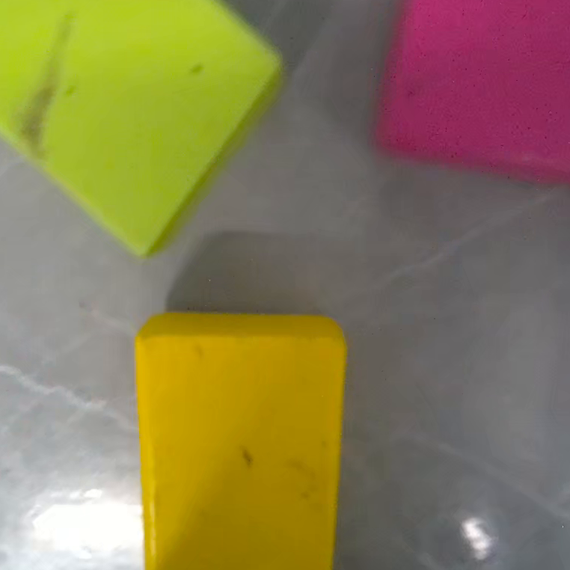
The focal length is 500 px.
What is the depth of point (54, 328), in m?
0.089
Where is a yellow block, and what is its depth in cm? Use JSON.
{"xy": [241, 381], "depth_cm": 7.2}
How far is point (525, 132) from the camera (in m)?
0.061
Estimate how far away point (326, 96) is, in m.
0.075
